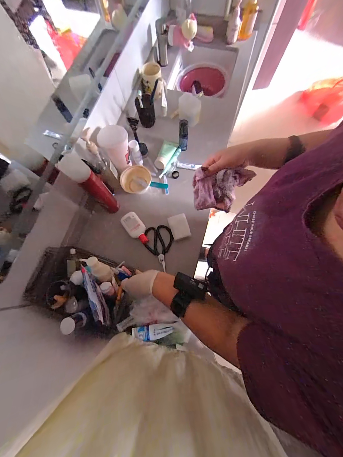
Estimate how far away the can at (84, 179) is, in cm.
51.9
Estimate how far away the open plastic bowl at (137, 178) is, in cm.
66.3
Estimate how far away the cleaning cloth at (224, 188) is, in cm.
48.0
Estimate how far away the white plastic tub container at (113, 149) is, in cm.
60.6
